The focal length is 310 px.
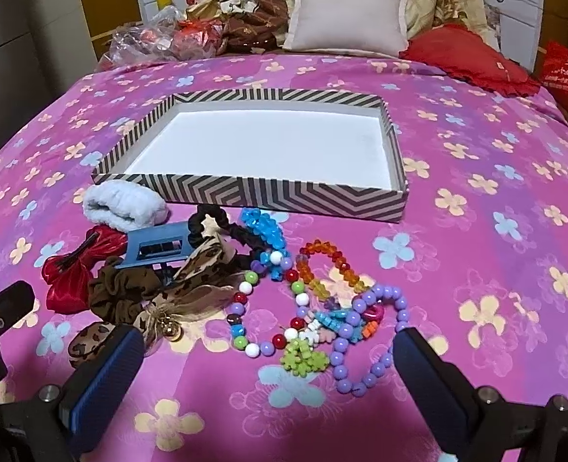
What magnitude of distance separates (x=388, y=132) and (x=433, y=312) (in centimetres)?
22.6

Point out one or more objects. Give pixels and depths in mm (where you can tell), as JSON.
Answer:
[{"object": "red cushion", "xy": [468, 59], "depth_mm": 598}, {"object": "brown scrunchie", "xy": [121, 293], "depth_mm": 195}, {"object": "red bow clip", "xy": [77, 269], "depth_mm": 225}, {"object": "leopard ribbon", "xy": [200, 269], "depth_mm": 185}, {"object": "empty striped box", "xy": [279, 195], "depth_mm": 264}, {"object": "white fluffy band", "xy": [126, 202]}]

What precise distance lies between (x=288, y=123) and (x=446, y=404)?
1.286 ft

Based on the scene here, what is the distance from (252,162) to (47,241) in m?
0.262

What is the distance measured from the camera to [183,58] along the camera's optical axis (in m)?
0.834

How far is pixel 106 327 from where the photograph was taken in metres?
0.166

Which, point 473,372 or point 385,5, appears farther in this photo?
point 385,5

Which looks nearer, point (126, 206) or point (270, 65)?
point (126, 206)

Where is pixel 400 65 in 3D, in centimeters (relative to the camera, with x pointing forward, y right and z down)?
(56.0, 25.9, -36.4)

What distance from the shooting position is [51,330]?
196mm

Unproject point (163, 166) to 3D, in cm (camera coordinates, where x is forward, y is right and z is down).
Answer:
(34.9, -14.8, -8.2)

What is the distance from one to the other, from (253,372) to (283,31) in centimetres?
102.3

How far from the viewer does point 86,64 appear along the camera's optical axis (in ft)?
3.966

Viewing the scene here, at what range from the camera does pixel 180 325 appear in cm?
20.4

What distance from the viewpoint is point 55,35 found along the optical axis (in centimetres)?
105.7

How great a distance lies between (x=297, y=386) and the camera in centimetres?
17.2

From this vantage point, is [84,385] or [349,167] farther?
[349,167]

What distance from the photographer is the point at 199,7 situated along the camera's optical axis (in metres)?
0.880
